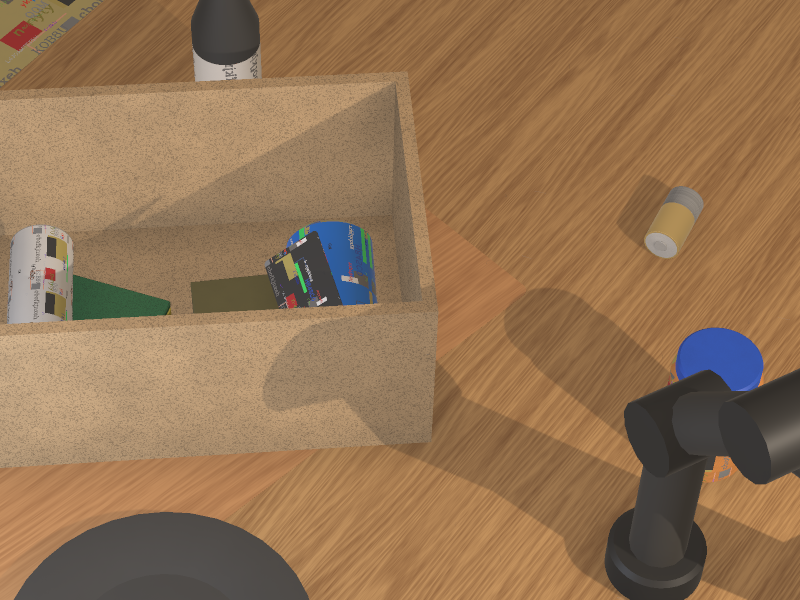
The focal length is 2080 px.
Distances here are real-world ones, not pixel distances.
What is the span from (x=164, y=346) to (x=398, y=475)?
23.3 centimetres

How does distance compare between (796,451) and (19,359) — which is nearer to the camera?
(796,451)

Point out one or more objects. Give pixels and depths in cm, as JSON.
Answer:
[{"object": "card", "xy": [303, 275], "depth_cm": 166.8}]

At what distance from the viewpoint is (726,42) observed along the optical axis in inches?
79.38

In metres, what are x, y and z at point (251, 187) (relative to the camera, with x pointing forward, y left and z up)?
(1.816, 0.130, 0.098)

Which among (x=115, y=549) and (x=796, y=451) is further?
(x=115, y=549)

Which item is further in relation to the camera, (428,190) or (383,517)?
(428,190)

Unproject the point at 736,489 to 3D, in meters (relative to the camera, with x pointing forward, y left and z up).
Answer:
(1.683, -0.273, -0.154)

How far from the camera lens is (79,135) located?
1748 mm

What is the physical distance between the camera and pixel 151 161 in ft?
5.840

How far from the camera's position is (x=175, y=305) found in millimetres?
1789

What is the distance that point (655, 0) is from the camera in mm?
2052

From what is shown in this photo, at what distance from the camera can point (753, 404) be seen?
4.339 feet

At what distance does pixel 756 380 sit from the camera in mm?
1602

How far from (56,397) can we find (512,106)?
1.858ft

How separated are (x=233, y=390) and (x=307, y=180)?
0.261 metres

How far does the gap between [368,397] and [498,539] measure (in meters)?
0.153

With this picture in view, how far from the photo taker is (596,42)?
6.603 feet
